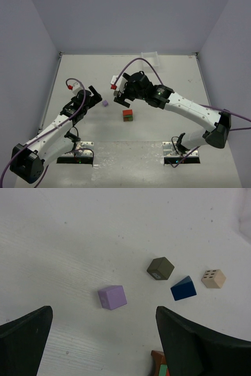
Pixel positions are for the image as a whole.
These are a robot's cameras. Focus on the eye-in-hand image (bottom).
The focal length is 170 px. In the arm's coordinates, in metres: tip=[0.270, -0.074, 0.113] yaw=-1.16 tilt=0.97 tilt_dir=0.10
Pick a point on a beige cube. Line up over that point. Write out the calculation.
Beige cube: at (214, 278)
Going straight down, the gripper lands at: (73, 310)
Error right in the image: about 0.277 m
Error up in the image: about 0.057 m
Image right, in the arm's axes = (cos(yaw), sin(yaw)) = (cos(-1.16), sin(-1.16)) = (0.399, -0.917)
Image up, in the arm's axes = (-sin(yaw), cos(yaw)) = (0.917, 0.399)
Move = error right * image right + error up * image up = 0.277 * (0.399, -0.917) + 0.057 * (0.917, 0.399) = (0.163, -0.231) m
Goal = tip + move = (0.270, -0.074) + (0.163, -0.231) = (0.433, -0.305) m
Length of the move = sqrt(0.163^2 + (-0.231)^2) = 0.283 m
Lined up before the move (within 0.02 m)? 0.283 >= 0.02, so no
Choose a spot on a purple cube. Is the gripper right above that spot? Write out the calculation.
Purple cube: at (112, 296)
Going straight down, the gripper lands at: (73, 310)
Error right in the image: about 0.050 m
Error up in the image: about 0.020 m
Image right, in the arm's axes = (cos(yaw), sin(yaw)) = (cos(-1.16), sin(-1.16)) = (0.399, -0.917)
Image up, in the arm's axes = (-sin(yaw), cos(yaw)) = (0.917, 0.399)
Move = error right * image right + error up * image up = 0.050 * (0.399, -0.917) + 0.020 * (0.917, 0.399) = (0.038, -0.038) m
Goal = tip + move = (0.270, -0.074) + (0.038, -0.038) = (0.308, -0.112) m
Length of the move = sqrt(0.038^2 + (-0.038)^2) = 0.054 m
Lined up (within 0.02 m)? 0.054 >= 0.02, so no
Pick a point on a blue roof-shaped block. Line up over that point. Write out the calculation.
Blue roof-shaped block: at (184, 288)
Going straight down, the gripper lands at: (73, 310)
Error right in the image: about 0.205 m
Error up in the image: about 0.036 m
Image right, in the arm's axes = (cos(yaw), sin(yaw)) = (cos(-1.16), sin(-1.16)) = (0.399, -0.917)
Image up, in the arm's axes = (-sin(yaw), cos(yaw)) = (0.917, 0.399)
Move = error right * image right + error up * image up = 0.205 * (0.399, -0.917) + 0.036 * (0.917, 0.399) = (0.115, -0.174) m
Goal = tip + move = (0.270, -0.074) + (0.115, -0.174) = (0.385, -0.248) m
Length of the move = sqrt(0.115^2 + (-0.174)^2) = 0.209 m
Lined up before the move (within 0.02 m)? 0.209 >= 0.02, so no
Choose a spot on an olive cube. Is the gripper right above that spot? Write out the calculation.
Olive cube: at (161, 268)
Going straight down, the gripper lands at: (73, 310)
Error right in the image: about 0.138 m
Error up in the image: about 0.067 m
Image right, in the arm's axes = (cos(yaw), sin(yaw)) = (cos(-1.16), sin(-1.16)) = (0.399, -0.917)
Image up, in the arm's axes = (-sin(yaw), cos(yaw)) = (0.917, 0.399)
Move = error right * image right + error up * image up = 0.138 * (0.399, -0.917) + 0.067 * (0.917, 0.399) = (0.117, -0.100) m
Goal = tip + move = (0.270, -0.074) + (0.117, -0.100) = (0.387, -0.174) m
Length of the move = sqrt(0.117^2 + (-0.100)^2) = 0.154 m
Lined up (within 0.02 m)? 0.154 >= 0.02, so no
